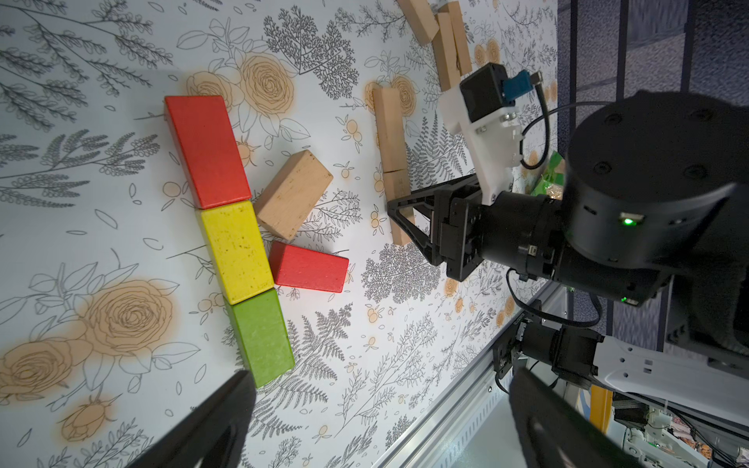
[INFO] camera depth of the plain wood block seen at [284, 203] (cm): 18.6
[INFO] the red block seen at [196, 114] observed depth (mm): 150
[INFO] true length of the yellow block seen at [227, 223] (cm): 5.9
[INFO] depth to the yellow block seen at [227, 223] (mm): 164
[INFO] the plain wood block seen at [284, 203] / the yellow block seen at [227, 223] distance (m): 0.038
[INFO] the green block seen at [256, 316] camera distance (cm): 17.9
